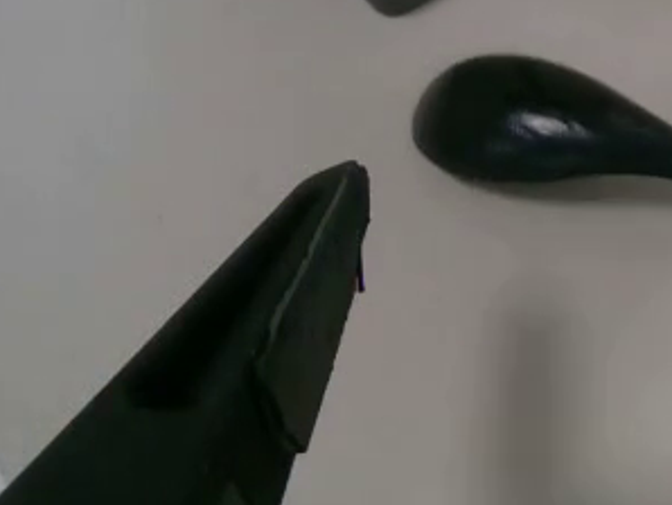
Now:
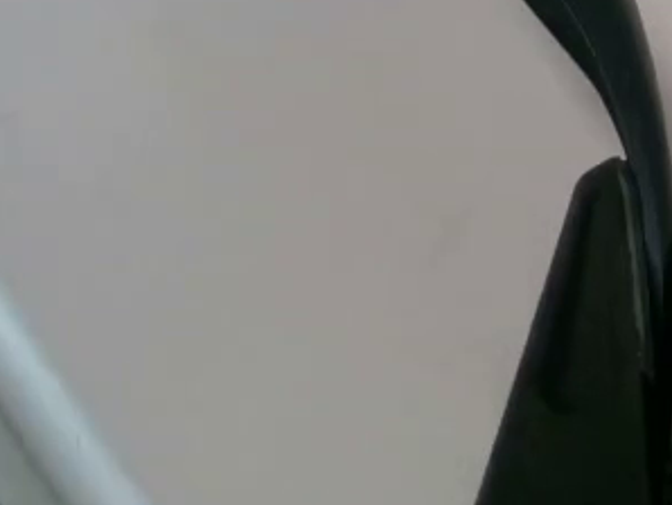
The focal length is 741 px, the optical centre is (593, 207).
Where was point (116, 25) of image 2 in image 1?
[81, 193]
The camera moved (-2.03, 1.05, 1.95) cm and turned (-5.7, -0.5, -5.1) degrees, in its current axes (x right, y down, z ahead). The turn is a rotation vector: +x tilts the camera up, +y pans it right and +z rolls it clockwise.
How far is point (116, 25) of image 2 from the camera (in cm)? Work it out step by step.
In image 1: (81, 193)
Lens distortion: small
With the camera's turn undone = (81, 193) rotated by (5.7, 0.5, 5.1) degrees = (92, 74)
Disparity in y = 74 − 25 = 49 px
Pixels from centre = 74 − 207 = -133 px
Depth = (focal length × move down − pixels from centre × move ahead) ÷ disparity = (741 × 1.05 − (-133) × 1.95) ÷ 49 = (778.05 − (-259.35)) ÷ 49 = 1037.4 ÷ 49 = 21.2 cm
